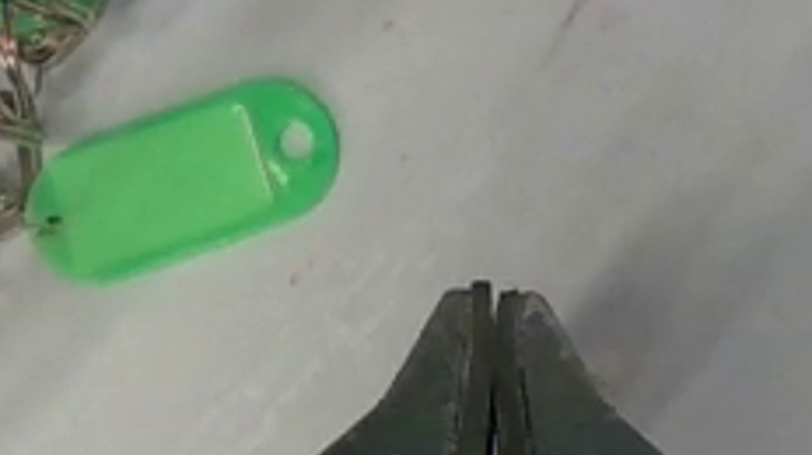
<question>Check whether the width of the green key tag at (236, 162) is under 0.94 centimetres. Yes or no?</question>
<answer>No.</answer>
